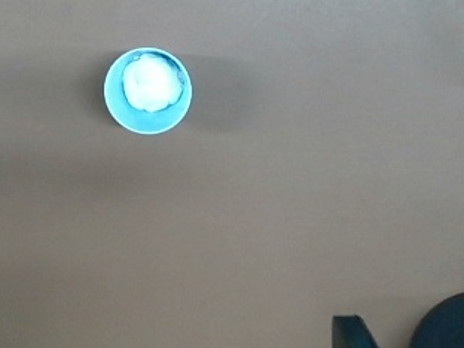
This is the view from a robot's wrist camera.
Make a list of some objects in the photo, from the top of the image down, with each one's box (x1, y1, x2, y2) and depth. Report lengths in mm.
small blue cup: [104, 48, 192, 135], 548 mm
tall blue cup: [104, 48, 192, 135], 565 mm

